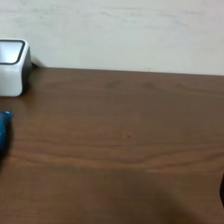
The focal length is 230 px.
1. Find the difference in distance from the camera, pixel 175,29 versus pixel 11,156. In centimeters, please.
approximately 21.9 centimeters
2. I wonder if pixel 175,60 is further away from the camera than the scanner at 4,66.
yep
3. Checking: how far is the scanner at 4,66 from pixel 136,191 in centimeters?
approximately 33.9 centimeters
